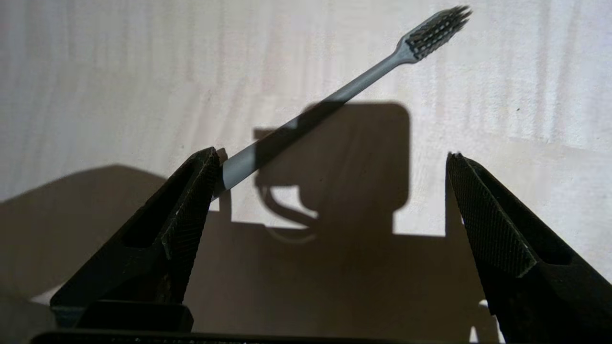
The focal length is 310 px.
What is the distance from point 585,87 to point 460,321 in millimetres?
108

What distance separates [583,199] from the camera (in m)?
0.12

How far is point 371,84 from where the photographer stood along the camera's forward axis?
12.8cm

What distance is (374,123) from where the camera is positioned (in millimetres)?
129

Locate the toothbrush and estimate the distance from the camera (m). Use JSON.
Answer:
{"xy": [334, 95], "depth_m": 0.130}

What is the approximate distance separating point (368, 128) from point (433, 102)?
0.093 ft

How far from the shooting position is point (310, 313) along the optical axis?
0.459 feet

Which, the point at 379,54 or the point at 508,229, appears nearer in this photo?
the point at 508,229

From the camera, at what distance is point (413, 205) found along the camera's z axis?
0.428 feet

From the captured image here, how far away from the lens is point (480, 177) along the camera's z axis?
0.10 m

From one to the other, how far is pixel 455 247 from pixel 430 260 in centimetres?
1.2

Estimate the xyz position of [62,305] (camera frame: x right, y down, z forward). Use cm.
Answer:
(-4.7, 2.5, 5.8)

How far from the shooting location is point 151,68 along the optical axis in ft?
0.45

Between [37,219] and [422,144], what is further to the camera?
[37,219]

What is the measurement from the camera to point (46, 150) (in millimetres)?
144

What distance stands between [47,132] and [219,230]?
0.09 meters

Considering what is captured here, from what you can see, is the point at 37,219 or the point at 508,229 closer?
the point at 508,229

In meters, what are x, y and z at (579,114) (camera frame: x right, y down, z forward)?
(0.108, -0.023, 0.121)
